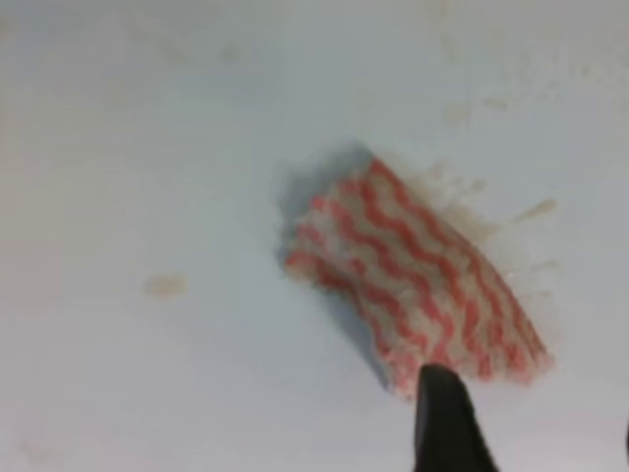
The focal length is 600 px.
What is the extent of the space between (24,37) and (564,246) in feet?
0.85

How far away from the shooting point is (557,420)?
28.0cm

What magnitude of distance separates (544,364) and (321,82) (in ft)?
0.54

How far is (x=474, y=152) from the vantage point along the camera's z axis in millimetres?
277

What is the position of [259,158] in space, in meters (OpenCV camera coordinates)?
(-0.020, -0.043, 0.268)

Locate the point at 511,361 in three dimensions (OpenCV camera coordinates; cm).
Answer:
(9.4, 4.9, 27.2)

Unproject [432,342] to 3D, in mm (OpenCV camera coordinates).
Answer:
(55, 38, 256)

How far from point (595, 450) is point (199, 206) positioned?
0.707 ft

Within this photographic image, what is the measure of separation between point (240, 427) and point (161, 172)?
0.12 m

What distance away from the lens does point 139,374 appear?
10.31 inches

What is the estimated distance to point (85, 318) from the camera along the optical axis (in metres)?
0.26

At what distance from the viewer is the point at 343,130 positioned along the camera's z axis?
27.2cm

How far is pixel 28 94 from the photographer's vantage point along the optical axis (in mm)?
260

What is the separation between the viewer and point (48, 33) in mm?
262

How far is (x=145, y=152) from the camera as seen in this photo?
264mm

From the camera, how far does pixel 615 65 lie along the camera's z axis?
0.28 metres

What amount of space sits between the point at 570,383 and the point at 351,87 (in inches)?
6.71

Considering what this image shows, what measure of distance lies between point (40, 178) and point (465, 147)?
0.19m
